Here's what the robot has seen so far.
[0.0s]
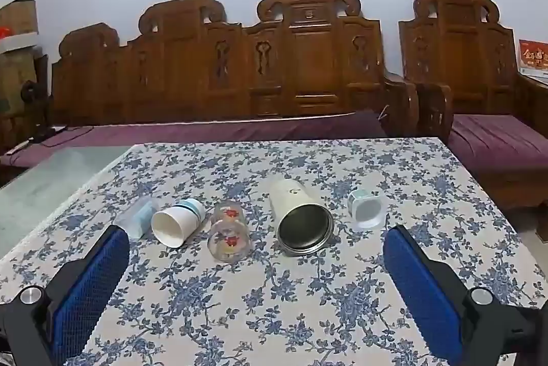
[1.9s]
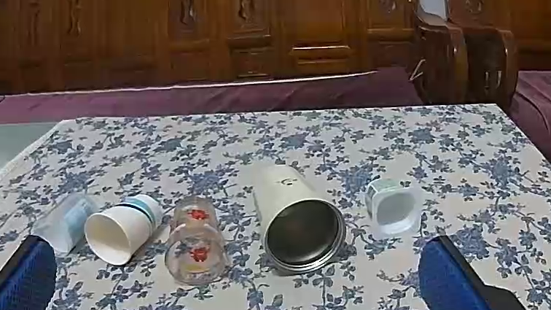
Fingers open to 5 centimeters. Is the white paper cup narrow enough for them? No
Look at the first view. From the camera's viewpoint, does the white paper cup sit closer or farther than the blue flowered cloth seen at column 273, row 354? Farther
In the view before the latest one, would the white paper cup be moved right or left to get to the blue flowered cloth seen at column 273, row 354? Right
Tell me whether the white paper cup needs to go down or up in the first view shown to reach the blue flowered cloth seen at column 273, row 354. Down
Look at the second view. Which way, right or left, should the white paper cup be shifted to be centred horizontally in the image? Right
